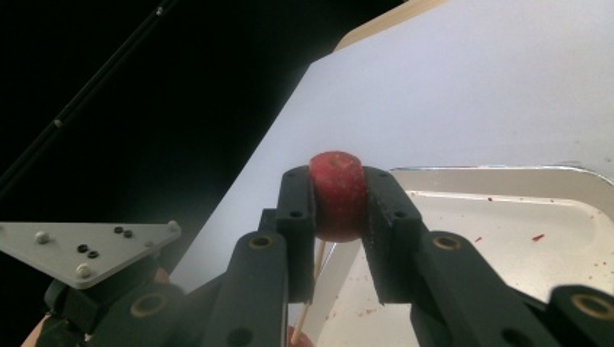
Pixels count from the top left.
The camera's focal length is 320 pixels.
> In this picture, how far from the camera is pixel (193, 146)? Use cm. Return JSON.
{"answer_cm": 104.0}
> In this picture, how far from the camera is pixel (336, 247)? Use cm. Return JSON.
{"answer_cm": 22.2}
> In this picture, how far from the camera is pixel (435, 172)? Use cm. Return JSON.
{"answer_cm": 19.8}
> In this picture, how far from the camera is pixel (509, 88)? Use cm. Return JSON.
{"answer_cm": 21.5}
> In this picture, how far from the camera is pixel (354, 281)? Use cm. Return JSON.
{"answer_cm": 21.3}
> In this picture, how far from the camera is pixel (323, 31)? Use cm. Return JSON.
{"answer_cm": 124.0}
